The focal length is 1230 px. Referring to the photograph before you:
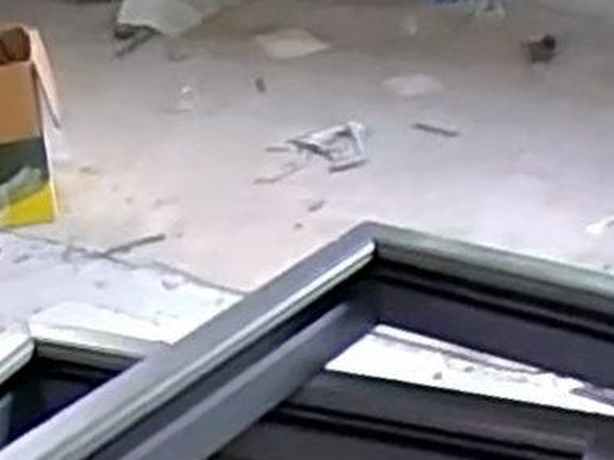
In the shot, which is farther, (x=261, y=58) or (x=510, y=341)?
(x=261, y=58)

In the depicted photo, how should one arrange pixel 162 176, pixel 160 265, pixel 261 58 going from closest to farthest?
pixel 160 265 < pixel 162 176 < pixel 261 58

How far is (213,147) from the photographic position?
212.2 cm

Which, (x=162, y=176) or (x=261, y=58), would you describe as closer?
(x=162, y=176)

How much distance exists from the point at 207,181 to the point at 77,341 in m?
0.98

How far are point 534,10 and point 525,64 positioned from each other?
32.6 cm

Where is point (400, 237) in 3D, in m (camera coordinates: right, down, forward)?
(0.075, 0.005, 0.992)

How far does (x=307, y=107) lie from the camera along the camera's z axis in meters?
2.28

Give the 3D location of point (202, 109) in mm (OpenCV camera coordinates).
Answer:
(-196, -226, 2298)

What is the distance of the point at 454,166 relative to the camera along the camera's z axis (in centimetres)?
201.5

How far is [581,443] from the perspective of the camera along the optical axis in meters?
0.85

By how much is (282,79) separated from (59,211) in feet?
2.25

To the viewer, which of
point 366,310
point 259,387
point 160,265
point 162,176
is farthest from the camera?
point 162,176

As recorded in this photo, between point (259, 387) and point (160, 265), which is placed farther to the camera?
point (160, 265)

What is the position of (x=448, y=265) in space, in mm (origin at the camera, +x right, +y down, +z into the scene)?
(109, 27, 959)

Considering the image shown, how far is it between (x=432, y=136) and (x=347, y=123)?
15.8 cm

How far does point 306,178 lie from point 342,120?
26.5cm

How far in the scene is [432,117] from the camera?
87.17 inches

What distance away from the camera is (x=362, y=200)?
6.158ft

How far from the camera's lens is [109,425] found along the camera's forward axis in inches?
31.21

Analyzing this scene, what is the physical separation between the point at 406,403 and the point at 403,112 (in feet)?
4.55

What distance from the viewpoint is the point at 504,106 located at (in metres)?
2.24

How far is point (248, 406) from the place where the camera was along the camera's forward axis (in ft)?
2.92
